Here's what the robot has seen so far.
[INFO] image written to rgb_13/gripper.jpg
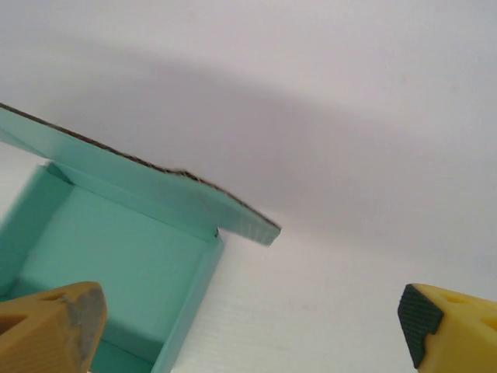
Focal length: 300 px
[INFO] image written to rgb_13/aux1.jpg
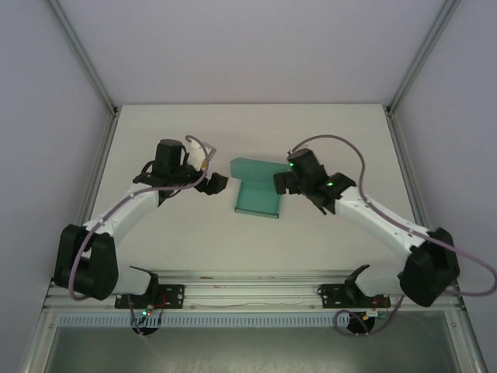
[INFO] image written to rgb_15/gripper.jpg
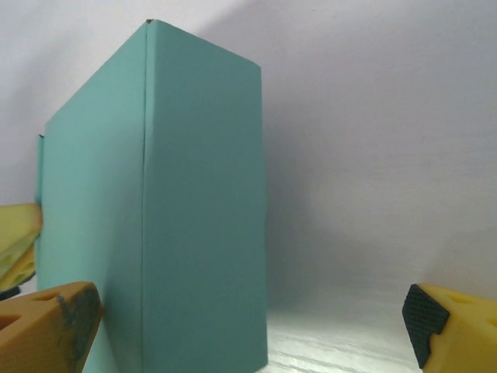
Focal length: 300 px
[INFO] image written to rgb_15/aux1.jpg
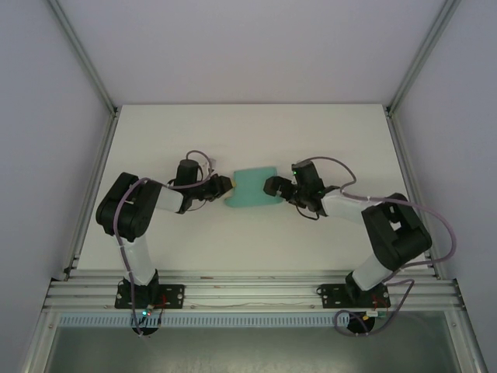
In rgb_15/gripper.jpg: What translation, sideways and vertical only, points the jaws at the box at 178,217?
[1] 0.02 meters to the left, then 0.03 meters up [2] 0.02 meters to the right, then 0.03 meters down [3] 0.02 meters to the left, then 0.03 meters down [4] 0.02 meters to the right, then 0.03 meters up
1
